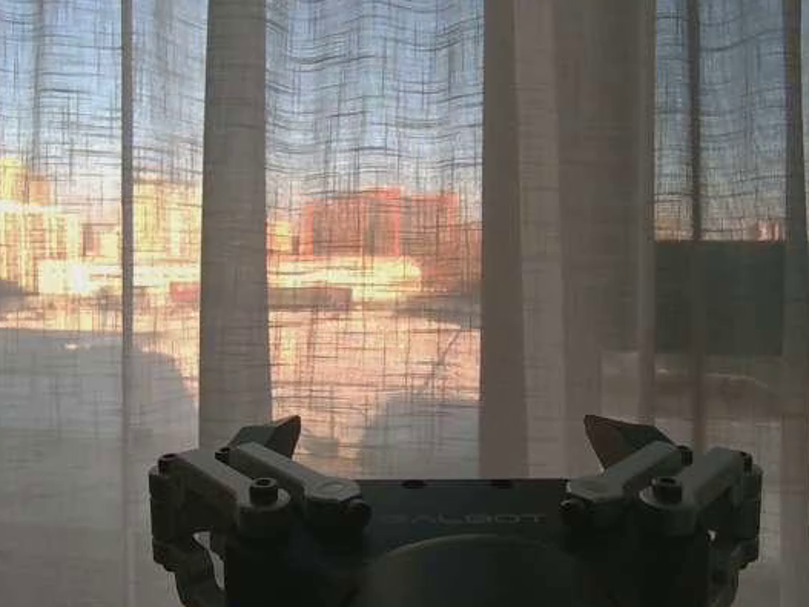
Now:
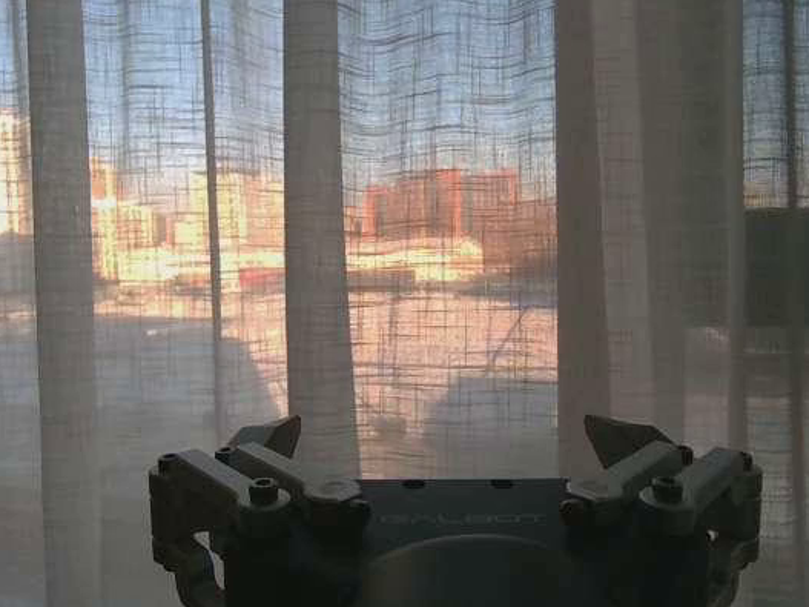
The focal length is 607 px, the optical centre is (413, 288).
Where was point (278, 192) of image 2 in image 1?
[196, 207]
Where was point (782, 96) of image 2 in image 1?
[687, 134]
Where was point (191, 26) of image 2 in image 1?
[111, 32]
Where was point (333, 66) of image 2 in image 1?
[258, 82]
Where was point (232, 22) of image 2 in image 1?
[155, 30]
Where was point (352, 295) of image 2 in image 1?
[271, 315]
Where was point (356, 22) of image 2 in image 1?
[283, 39]
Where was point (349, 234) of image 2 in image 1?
[269, 252]
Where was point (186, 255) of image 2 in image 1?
[96, 268]
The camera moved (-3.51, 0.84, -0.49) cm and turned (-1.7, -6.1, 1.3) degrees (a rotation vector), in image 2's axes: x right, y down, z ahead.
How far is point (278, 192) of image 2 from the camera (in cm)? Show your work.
In image 1: (196, 207)
Lens distortion: small
Without the rotation = (196, 207) rotated by (1.7, 6.1, -1.3) degrees = (264, 196)
Shift in x = 264 − 278 = -14 px
Pixels from centre = 264 − 413 = -149 px
Depth = (focal length × move right − pixels from centre × move ahead) / shift = (607 × (-3.51) − (-149) × (-0.49)) / (-14) = (-2130.57 − 73.01) / (-14) = -2203.58 / (-14) = 157.4 cm
